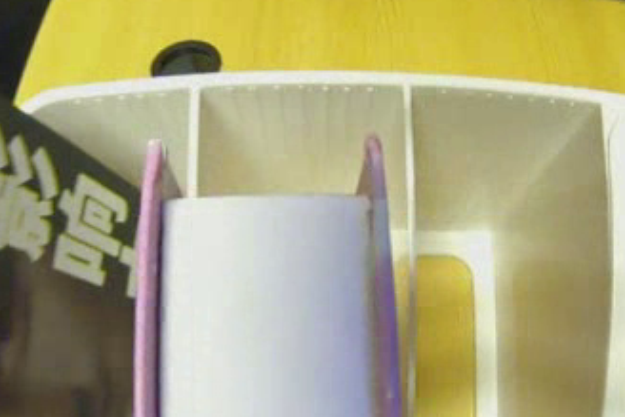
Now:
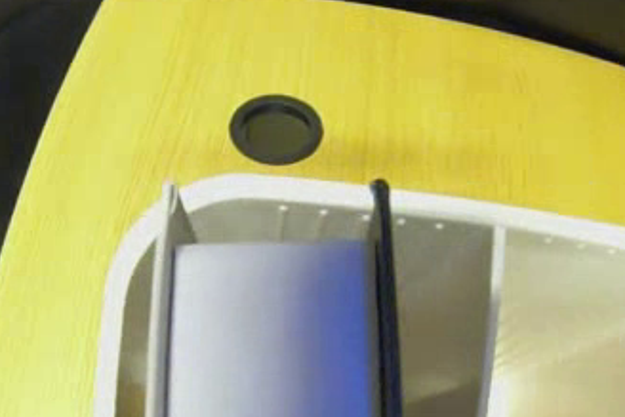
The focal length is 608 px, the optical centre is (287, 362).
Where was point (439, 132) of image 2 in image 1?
[322, 51]
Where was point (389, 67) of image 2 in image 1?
[280, 6]
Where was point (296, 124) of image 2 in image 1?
[199, 60]
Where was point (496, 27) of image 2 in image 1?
out of view
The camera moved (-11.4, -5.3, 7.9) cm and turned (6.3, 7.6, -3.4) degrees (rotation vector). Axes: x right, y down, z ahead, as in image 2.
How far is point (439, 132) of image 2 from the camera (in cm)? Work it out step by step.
Match in image 1: (322, 51)
Lens distortion: too large to triangulate
Depth: about 35.8 cm
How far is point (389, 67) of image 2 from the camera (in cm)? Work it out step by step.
Match in image 1: (280, 6)
Lens distortion: too large to triangulate
Depth: about 36.4 cm
